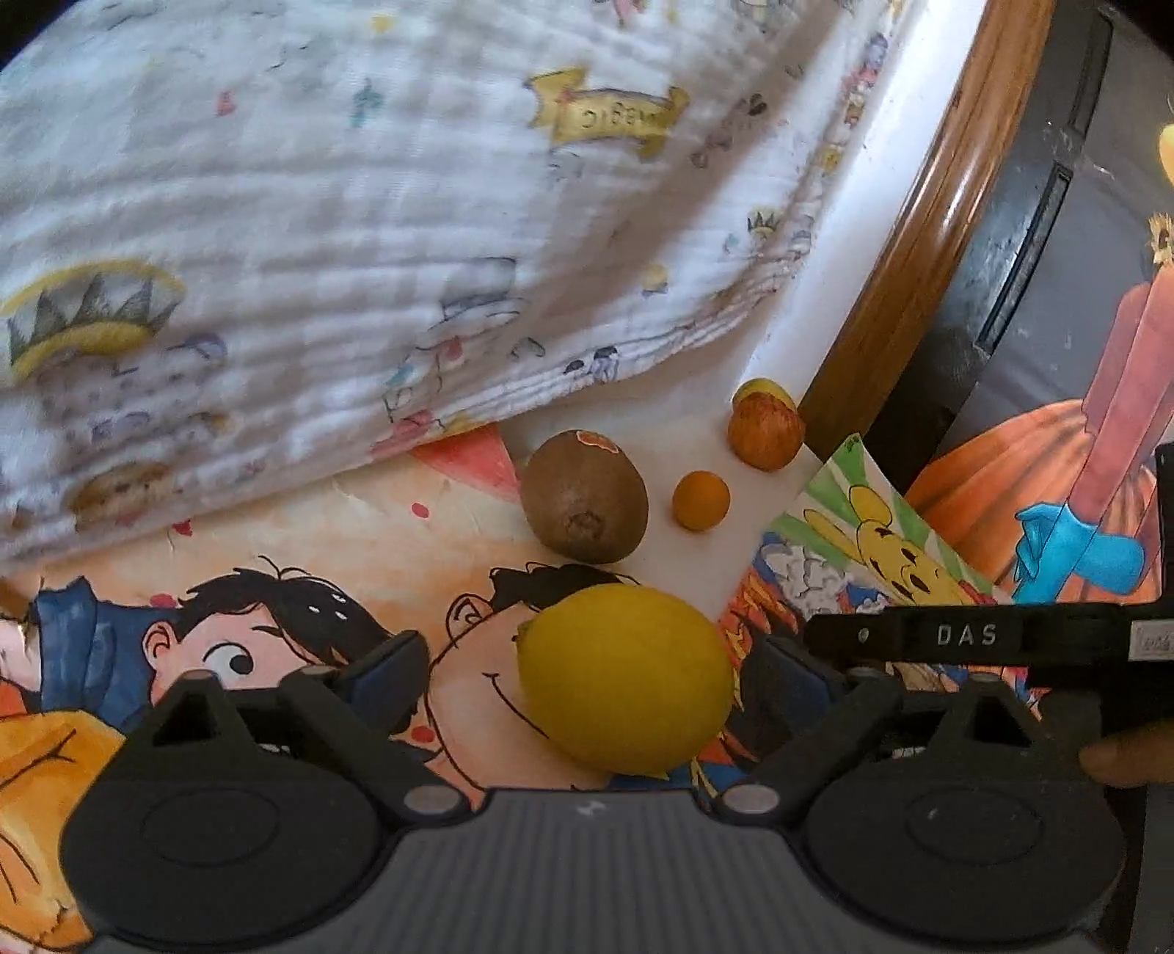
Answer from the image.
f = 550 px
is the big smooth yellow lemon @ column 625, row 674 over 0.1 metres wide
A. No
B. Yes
A.
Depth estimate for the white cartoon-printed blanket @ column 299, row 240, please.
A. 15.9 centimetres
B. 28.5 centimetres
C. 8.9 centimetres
C.
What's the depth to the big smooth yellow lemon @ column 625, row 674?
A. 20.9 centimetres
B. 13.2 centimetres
B.
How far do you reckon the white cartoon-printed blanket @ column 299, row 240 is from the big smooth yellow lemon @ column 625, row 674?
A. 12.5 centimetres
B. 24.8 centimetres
A.
